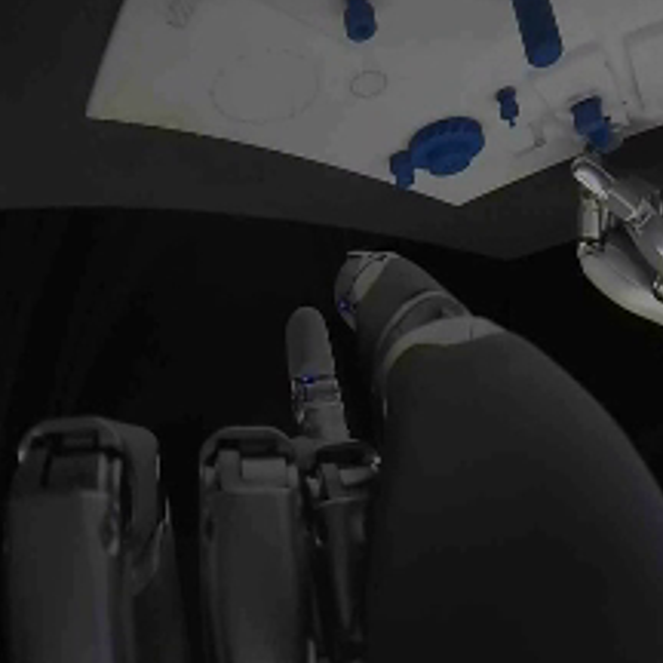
the spot at pixel (99, 93) or the spot at pixel (96, 136) in front: the spot at pixel (99, 93)
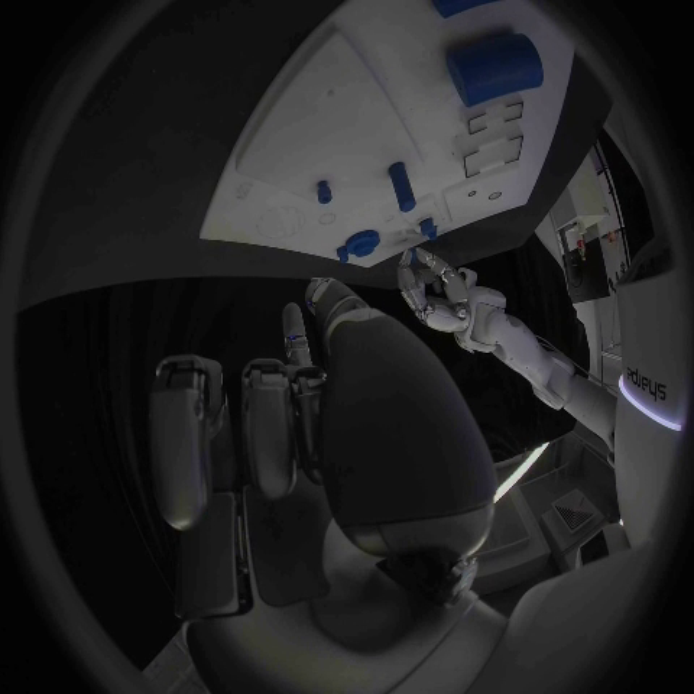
the spot at pixel (326, 253) or the spot at pixel (288, 242) in front: the spot at pixel (288, 242)
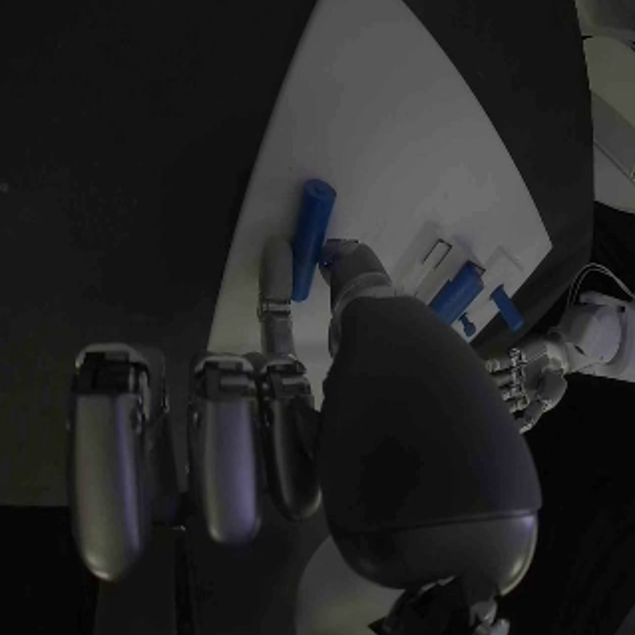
the spot at pixel (273, 217) or the spot at pixel (257, 84) in front: the spot at pixel (257, 84)
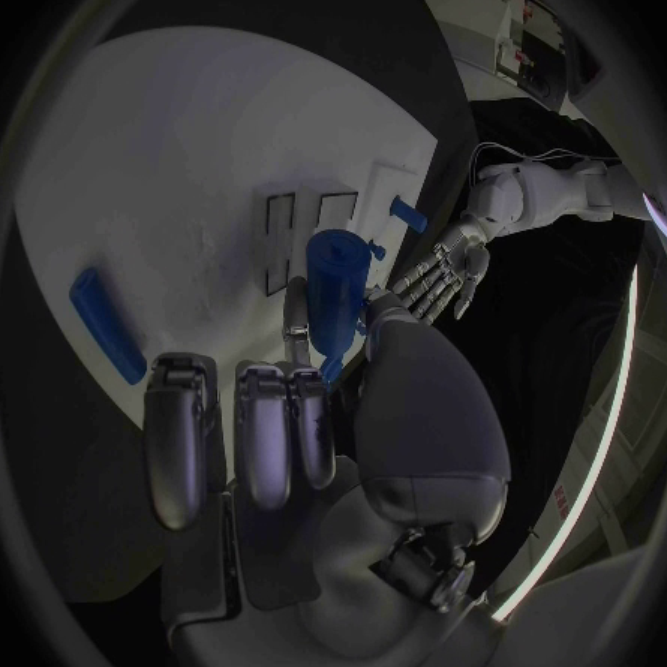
the spot at pixel (159, 317) or the spot at pixel (480, 272) in front: the spot at pixel (159, 317)
